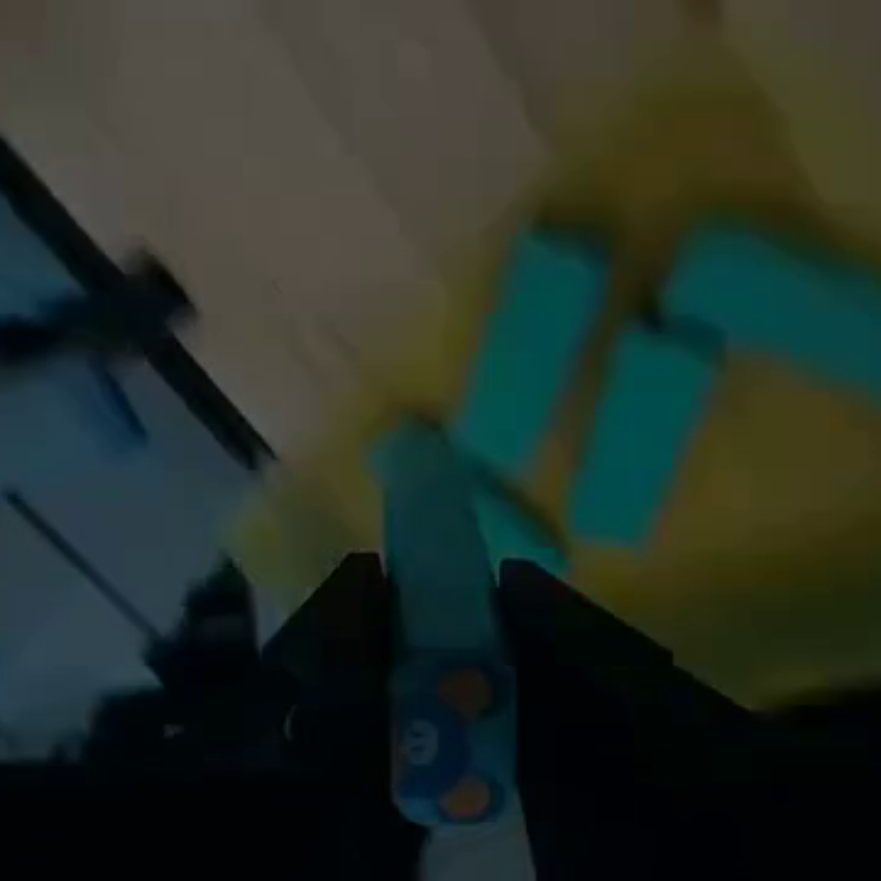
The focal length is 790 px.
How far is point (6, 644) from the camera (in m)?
2.72
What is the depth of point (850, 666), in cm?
18.4
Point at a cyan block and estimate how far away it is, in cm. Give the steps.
Pixel: (803, 307)
Endpoints: (830, 378), (869, 269)
Size in the image = sqrt((869 - 830)^2 + (378 - 269)^2) = 116 px
Physical size: about 2.6 cm
Depth = focal length * physical size / size in the image = 790 * 2.6 / 116 = 17.7 cm
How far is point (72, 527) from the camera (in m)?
2.28
